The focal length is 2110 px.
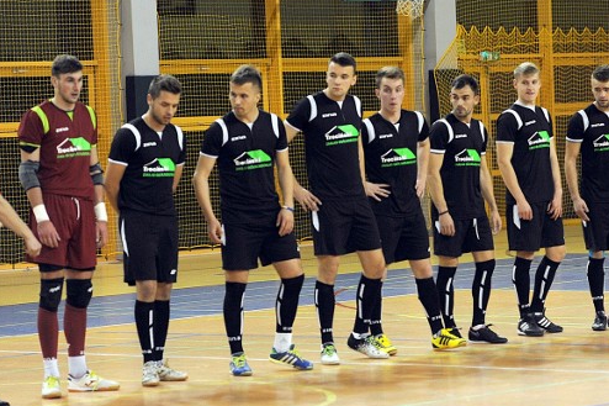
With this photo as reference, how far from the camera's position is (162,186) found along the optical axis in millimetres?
13462

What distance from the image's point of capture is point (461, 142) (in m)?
15.7

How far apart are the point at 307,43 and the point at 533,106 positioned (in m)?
18.3

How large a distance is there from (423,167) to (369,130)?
53cm

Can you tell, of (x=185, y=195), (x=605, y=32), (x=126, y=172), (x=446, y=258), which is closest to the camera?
(x=126, y=172)

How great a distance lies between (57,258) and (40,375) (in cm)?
194

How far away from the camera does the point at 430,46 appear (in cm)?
3506

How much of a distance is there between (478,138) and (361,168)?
1489 millimetres

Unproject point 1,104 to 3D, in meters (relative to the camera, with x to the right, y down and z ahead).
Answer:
(-4.38, -1.43, 30.55)

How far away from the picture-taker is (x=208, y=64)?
32932 mm

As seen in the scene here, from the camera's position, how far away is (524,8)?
37.7 m

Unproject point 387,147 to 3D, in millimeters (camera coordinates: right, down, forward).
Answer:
(595, -396, 15038)

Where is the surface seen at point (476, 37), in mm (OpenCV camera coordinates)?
(2879, -2765, 35225)

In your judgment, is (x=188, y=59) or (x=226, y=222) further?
(x=188, y=59)

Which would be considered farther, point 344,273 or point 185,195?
point 185,195

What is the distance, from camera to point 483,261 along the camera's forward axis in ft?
52.1

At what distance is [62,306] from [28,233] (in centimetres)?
1017

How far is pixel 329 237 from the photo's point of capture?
565 inches

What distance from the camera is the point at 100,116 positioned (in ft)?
104

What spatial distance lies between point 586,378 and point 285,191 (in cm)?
262

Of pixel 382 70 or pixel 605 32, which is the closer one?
pixel 382 70

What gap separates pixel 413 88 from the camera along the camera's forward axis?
3499 centimetres

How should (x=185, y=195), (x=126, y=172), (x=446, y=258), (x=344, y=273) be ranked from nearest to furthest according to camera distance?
(x=126, y=172), (x=446, y=258), (x=344, y=273), (x=185, y=195)
